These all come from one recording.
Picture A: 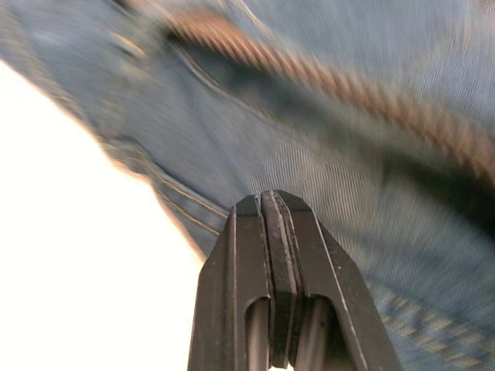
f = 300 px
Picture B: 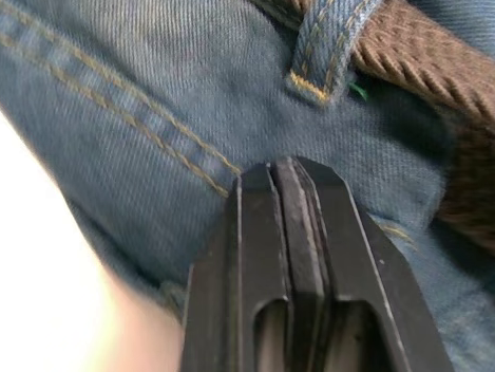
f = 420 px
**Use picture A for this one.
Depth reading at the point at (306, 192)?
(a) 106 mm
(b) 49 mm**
(a) 106 mm

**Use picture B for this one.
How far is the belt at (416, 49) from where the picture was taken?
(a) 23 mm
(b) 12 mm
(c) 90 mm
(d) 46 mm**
(c) 90 mm

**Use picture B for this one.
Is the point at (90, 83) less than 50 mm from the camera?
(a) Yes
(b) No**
(b) No

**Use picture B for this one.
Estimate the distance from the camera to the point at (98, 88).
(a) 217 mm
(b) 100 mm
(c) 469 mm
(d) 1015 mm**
(b) 100 mm

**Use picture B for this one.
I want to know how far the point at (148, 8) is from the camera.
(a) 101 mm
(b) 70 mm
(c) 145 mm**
(a) 101 mm

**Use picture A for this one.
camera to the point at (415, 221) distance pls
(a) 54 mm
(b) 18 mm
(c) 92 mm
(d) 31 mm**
(c) 92 mm

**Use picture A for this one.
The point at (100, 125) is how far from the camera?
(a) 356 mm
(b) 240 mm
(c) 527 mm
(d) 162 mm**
(d) 162 mm

